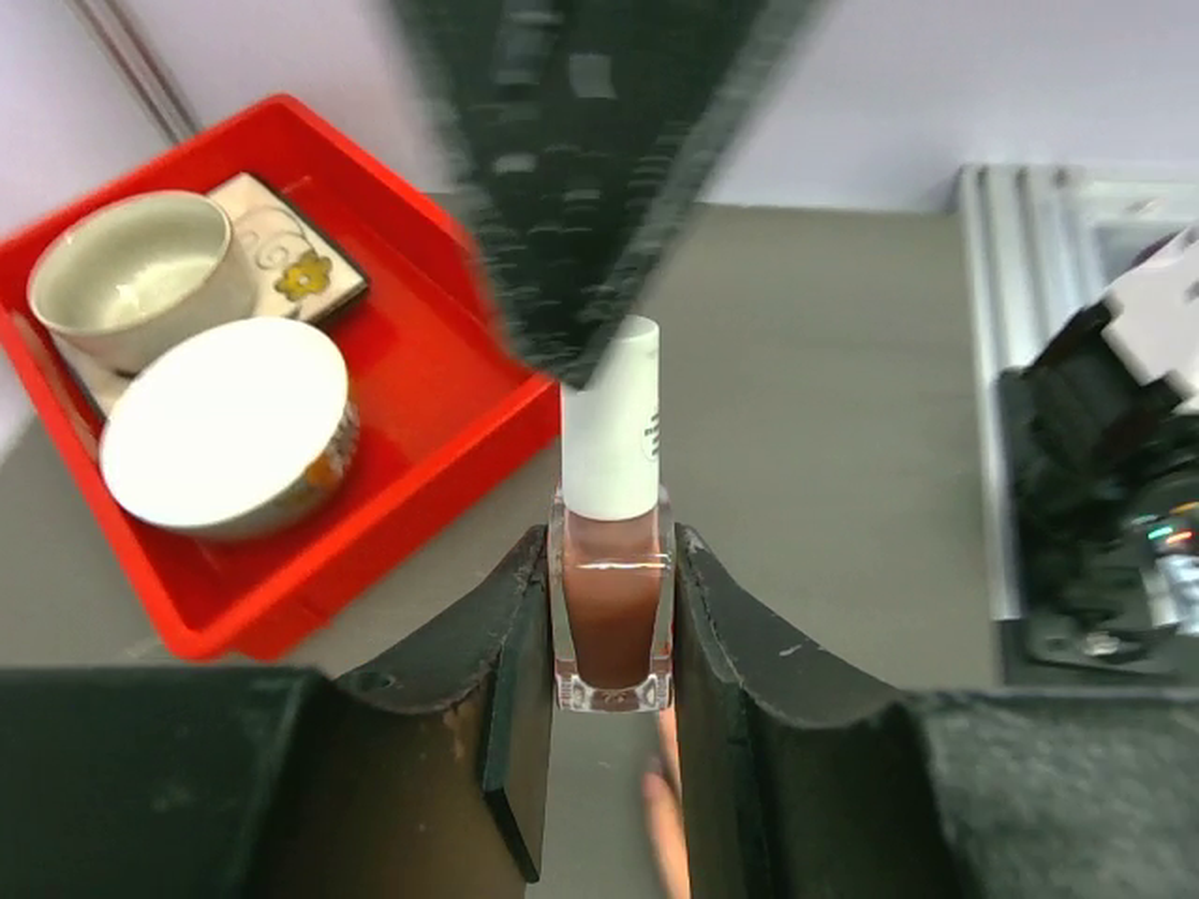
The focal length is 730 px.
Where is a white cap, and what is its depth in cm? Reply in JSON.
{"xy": [609, 420], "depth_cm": 11.1}
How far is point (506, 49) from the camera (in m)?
0.073
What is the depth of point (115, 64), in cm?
65.1
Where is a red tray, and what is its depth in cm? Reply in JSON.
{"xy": [431, 467], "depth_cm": 41.3}
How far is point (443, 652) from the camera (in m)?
0.085
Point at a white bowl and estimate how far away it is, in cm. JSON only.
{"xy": [231, 439], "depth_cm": 45.8}
